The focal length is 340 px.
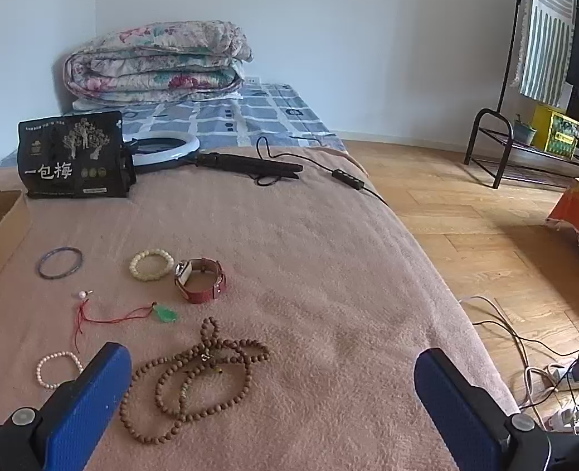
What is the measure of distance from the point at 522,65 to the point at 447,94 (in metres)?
0.55

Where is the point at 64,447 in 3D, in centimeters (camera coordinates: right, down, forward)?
(-5.4, 5.1, 5.8)

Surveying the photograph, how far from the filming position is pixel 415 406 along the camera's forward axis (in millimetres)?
280

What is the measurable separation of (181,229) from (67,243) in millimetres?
178

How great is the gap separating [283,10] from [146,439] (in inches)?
71.01

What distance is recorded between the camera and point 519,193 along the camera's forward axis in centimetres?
162.4

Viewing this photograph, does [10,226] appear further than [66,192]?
No

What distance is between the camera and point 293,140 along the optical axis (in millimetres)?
886

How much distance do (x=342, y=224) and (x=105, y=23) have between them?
1.67m

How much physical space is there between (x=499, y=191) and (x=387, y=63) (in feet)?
3.04

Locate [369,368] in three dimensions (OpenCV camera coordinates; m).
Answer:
(0.080, 0.129, 0.313)

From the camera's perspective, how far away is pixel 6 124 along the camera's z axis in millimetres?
754

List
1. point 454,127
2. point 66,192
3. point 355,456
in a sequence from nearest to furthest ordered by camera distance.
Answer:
point 355,456, point 66,192, point 454,127

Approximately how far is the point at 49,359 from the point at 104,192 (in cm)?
34.6

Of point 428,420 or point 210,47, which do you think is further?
point 210,47

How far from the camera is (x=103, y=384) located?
0.08m

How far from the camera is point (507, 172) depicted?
1.81m

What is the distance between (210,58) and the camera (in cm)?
114.7

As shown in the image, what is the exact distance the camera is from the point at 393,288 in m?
0.42

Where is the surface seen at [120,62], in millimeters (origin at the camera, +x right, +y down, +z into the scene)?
(-633, -668, 1074)

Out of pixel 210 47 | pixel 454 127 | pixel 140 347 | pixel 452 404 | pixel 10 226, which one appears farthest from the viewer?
pixel 454 127

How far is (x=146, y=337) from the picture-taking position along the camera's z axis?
0.32 meters
